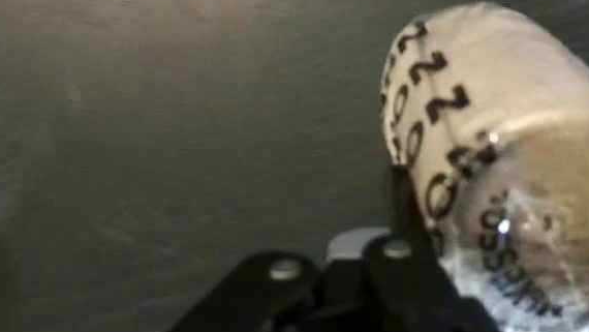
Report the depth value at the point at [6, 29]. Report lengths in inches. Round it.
12in
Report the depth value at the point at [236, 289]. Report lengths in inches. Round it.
5in
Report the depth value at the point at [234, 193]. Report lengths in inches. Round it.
11in
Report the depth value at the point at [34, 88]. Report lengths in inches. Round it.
12in
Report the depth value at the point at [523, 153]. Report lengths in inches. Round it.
5in
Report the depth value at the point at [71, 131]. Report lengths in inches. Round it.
12in
